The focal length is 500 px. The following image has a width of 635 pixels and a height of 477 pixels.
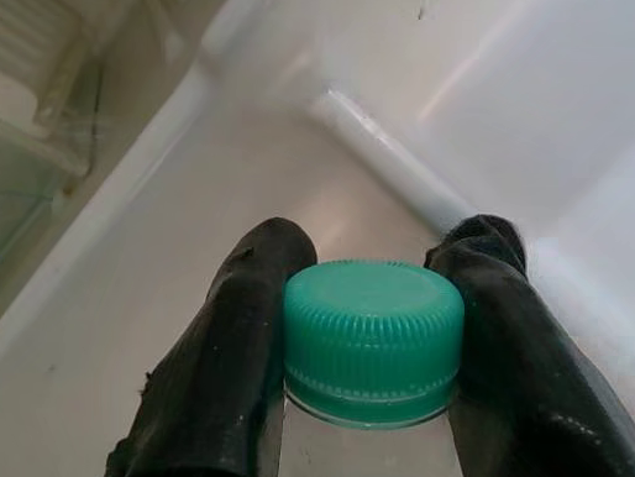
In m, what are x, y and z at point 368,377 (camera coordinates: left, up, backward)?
(-0.007, -0.019, -0.070)

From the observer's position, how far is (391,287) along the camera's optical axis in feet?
0.262

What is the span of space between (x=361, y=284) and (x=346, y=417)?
0.067 ft

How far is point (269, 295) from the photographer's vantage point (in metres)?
0.074

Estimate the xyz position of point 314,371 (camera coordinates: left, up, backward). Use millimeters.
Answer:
(0, -19, -72)

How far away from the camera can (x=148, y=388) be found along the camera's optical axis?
0.208ft

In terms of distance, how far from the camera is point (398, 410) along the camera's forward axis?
72 mm

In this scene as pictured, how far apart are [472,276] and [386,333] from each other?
0.019 m

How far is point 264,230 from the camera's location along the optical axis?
99 mm

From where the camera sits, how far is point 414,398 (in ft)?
0.235

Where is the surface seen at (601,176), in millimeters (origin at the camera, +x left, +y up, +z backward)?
(-71, 16, -125)

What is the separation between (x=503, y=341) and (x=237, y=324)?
3.5cm

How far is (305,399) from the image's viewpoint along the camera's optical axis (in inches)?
2.91

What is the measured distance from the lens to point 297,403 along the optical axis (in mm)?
76

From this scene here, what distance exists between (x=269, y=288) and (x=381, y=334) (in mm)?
18

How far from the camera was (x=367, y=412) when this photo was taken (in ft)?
0.234

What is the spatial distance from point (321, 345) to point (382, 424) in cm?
1.4
